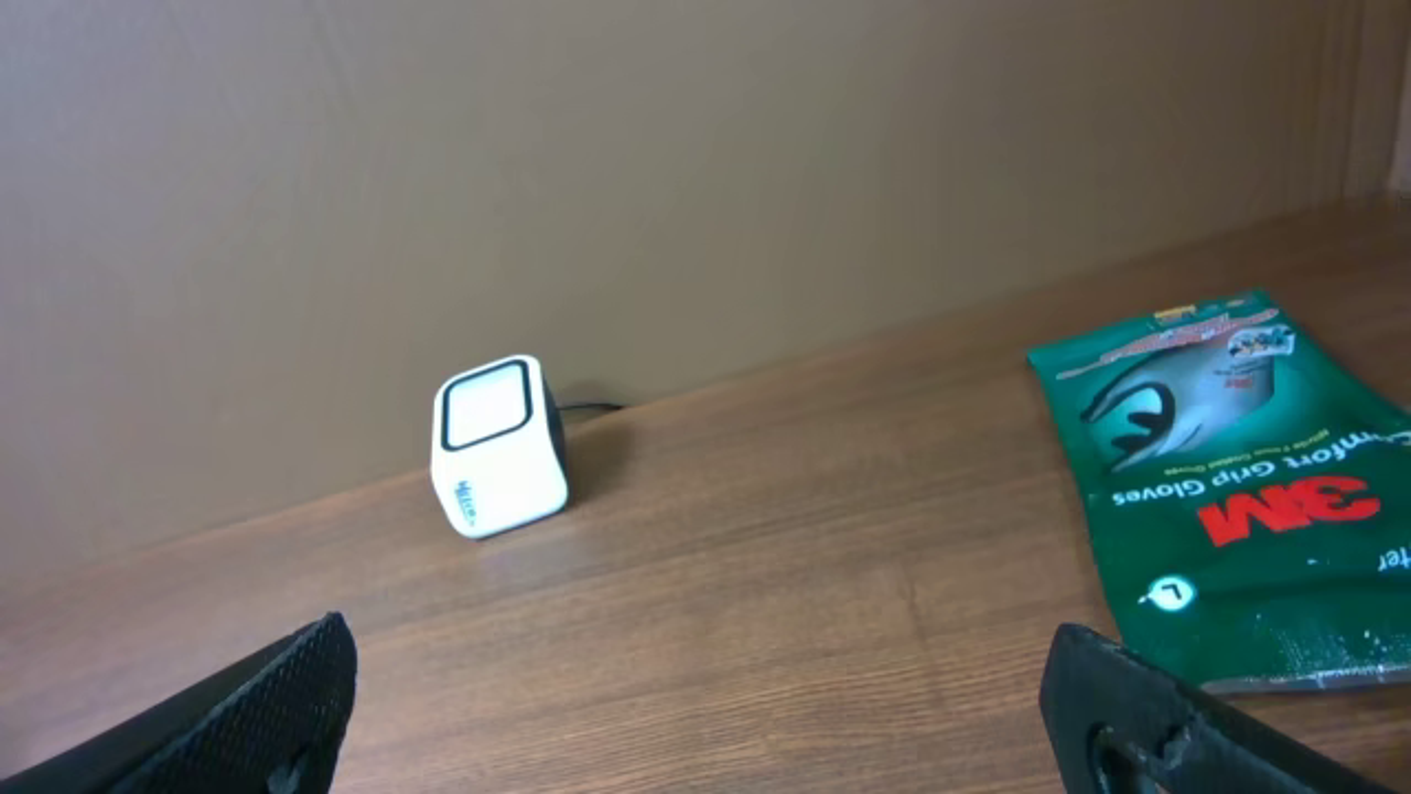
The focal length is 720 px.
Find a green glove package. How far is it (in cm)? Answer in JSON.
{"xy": [1237, 451], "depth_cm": 33.8}
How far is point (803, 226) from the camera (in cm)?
59.1
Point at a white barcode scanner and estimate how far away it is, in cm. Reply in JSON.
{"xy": [497, 426], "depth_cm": 52.4}
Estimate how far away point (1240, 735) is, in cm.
6.4
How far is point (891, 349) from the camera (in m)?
0.596
